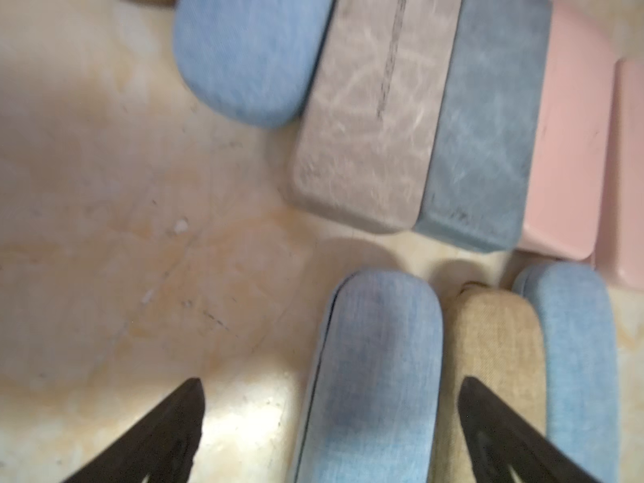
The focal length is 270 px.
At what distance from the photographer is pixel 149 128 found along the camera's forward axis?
0.440ft

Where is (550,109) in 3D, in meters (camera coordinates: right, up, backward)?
(0.146, 0.079, -0.169)

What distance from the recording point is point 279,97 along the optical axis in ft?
0.40

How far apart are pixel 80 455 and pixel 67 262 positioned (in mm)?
77

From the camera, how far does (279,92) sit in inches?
4.74

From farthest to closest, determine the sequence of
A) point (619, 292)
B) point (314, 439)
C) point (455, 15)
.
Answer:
point (619, 292) → point (455, 15) → point (314, 439)

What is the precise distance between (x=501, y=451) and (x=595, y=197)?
7.47 inches

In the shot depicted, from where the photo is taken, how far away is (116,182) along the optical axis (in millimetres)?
129

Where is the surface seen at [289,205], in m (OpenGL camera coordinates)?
(-0.018, 0.019, -0.150)

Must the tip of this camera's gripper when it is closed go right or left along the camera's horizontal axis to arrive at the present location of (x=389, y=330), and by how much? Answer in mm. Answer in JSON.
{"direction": "right", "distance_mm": 29}

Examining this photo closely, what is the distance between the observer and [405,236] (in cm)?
16.9

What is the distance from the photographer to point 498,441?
0.241 feet

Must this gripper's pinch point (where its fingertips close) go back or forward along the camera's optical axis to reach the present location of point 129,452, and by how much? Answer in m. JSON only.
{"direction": "back", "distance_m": 0.030}

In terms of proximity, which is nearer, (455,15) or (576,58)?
(455,15)

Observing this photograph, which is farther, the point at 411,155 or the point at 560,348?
the point at 560,348

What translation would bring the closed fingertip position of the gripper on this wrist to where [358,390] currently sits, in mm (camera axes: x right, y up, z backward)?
(14, -12, -24)

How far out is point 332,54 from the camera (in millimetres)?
126

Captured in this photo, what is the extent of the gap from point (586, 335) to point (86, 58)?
0.30 m

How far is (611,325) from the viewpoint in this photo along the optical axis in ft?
0.55

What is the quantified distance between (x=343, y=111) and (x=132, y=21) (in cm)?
11.3

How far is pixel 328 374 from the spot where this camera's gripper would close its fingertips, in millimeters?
27

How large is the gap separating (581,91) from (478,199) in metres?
0.12

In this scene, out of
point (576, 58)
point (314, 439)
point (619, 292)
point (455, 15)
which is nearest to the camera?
point (314, 439)

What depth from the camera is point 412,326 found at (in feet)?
0.43

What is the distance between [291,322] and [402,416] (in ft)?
0.22

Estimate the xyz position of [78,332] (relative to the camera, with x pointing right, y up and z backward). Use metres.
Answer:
(-0.106, -0.037, -0.122)

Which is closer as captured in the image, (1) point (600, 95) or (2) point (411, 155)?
(2) point (411, 155)
